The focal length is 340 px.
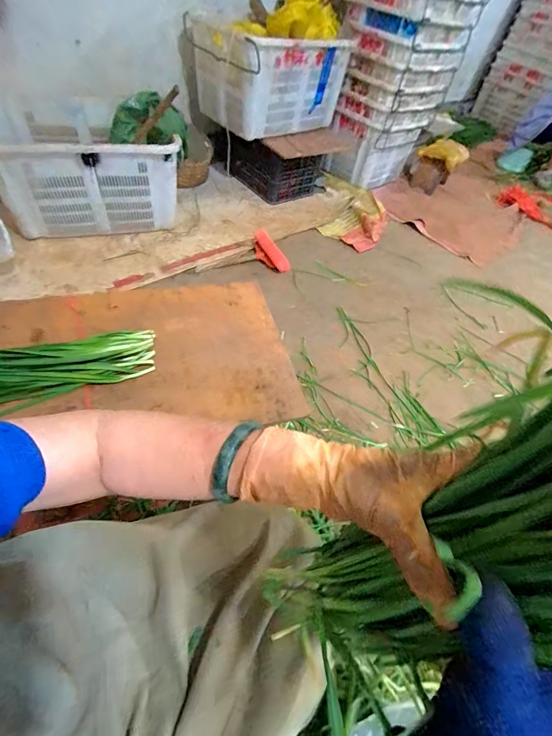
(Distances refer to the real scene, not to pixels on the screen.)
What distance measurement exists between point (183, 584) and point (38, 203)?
139.9 centimetres

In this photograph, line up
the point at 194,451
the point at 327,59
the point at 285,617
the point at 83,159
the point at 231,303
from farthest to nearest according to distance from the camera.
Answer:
the point at 327,59
the point at 83,159
the point at 231,303
the point at 285,617
the point at 194,451

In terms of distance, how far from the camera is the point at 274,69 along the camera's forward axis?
1.312 metres

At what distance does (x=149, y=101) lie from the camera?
133.1 cm

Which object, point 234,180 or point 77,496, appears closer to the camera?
point 77,496

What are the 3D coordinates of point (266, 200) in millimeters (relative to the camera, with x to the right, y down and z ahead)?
(-47, -848, 1732)

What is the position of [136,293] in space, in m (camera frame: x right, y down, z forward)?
(-0.304, -0.163, 0.745)

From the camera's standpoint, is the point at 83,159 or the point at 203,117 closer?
the point at 83,159

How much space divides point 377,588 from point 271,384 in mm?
471

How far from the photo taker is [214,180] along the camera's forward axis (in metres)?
1.695

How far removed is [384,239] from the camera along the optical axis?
5.282 feet

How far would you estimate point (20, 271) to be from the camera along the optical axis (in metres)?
1.198

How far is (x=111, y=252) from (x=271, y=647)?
1.503 meters

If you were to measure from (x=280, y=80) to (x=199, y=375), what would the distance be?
135.4 centimetres

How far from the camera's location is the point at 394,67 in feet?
4.990

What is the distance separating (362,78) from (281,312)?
128.2 cm

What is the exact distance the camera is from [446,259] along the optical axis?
4.826 feet

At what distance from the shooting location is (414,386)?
1.162 m

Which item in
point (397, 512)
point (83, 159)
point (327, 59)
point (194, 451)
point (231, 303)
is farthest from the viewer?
point (327, 59)

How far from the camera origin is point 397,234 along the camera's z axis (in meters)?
1.613

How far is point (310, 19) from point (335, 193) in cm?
72.3

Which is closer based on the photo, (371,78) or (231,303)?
(231,303)

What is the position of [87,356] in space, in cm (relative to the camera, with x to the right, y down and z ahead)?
(-33.9, -2.1, 61.4)
